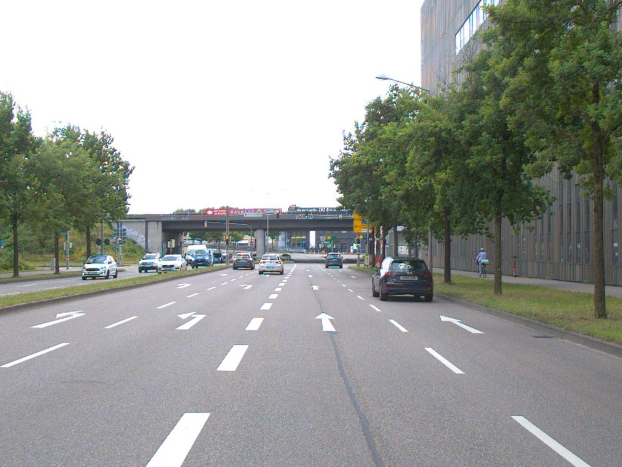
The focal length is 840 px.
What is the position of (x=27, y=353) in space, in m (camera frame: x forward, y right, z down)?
(12.46, -4.18, 1.69)

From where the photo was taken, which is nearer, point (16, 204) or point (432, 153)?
point (432, 153)

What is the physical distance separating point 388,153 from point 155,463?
106 feet

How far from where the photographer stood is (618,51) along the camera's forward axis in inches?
641

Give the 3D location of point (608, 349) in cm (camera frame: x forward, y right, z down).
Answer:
(1405, 498, 185)

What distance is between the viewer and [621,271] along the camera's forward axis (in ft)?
115

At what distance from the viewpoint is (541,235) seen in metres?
47.1

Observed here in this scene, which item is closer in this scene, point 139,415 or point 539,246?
point 139,415

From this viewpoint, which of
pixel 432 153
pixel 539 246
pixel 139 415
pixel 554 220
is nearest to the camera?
pixel 139 415

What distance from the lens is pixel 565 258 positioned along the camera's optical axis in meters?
42.5

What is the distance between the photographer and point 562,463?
630 cm

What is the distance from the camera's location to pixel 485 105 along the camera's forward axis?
1067 inches

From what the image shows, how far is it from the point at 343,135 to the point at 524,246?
23.2 meters

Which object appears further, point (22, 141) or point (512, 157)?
point (22, 141)

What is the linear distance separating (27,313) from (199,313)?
13.4 ft

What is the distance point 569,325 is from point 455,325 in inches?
105

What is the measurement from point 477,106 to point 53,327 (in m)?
17.1

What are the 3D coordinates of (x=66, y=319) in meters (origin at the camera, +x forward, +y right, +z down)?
(18.96, -5.49, 1.84)

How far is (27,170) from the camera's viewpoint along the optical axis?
5553 cm

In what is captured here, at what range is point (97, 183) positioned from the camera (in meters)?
77.5

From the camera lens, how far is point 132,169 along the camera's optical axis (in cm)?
7819

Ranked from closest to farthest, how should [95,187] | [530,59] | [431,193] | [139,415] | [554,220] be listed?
[139,415], [530,59], [431,193], [554,220], [95,187]

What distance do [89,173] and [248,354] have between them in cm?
5729
